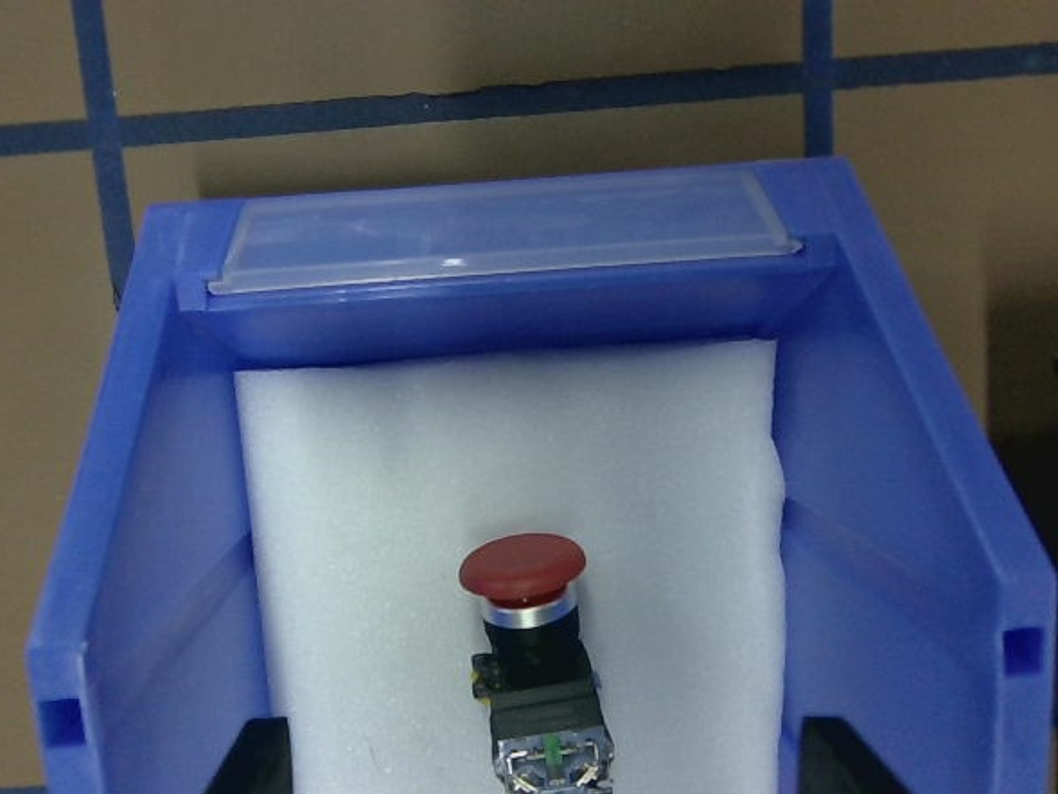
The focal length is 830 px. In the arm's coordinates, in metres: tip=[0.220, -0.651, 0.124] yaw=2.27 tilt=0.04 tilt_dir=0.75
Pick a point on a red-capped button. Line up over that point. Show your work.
Red-capped button: at (529, 566)
Going straight down, the gripper lands at: (530, 589)
Gap right in the picture ≈ 0.000 m
Gap up in the picture ≈ 0.005 m
Picture right, in the arm's axes = (cos(yaw), sin(yaw)) = (cos(2.27), sin(2.27)) = (-0.644, 0.765)
Picture up, in the arm's axes = (-sin(yaw), cos(yaw)) = (-0.765, -0.644)
Move = gap right * picture right + gap up * picture up = 0.000 * (-0.644, 0.765) + 0.005 * (-0.765, -0.644) = (-0.004, -0.003) m
Goal = tip + move = (0.220, -0.651) + (-0.004, -0.003) = (0.216, -0.654) m
Length of the move = sqrt((-0.004)^2 + (-0.003)^2) = 0.005 m
Lined up to begin with (within 0.02 m)? 0.005 < 0.02, so yes
